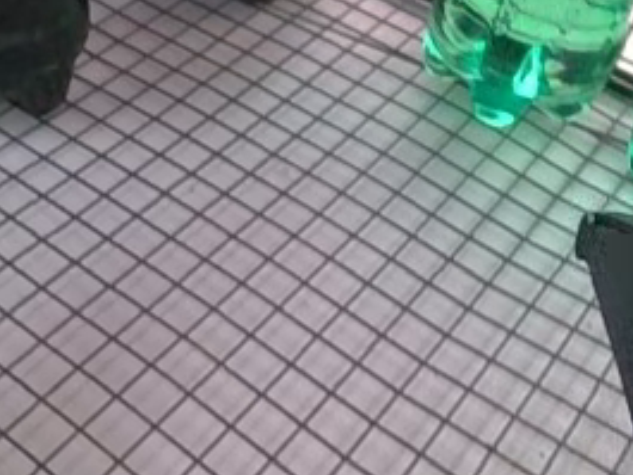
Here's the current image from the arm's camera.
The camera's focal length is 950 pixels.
From where the camera stands, is the point at x=220, y=175 or the point at x=335, y=27 closer?
Answer:
That would be the point at x=220, y=175.
Could you estimate how much farther the point at x=211, y=48 is from the camera than the point at x=75, y=204 (millimeters)?
Answer:
The gap is 65 millimetres.
In this picture, how far from the camera is the point at x=268, y=137 (millimeters)?
Answer:
Its depth is about 311 millimetres.
How far does the point at x=120, y=189 lie from the point of view of this shot (millimeters)?
Answer:
Roughly 281 millimetres from the viewpoint.
Is it more than 500 millimetres from the camera to the point at x=161, y=122?
Answer:
Nope
